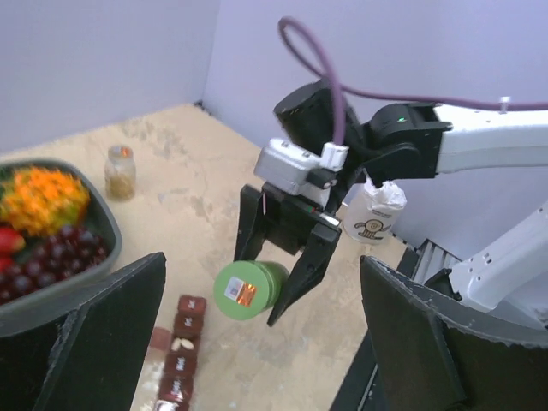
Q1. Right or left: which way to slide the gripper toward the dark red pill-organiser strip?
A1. Left.

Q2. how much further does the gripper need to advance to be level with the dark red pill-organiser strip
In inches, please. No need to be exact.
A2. 3 inches.

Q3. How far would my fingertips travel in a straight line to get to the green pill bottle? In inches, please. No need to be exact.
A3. 6 inches.

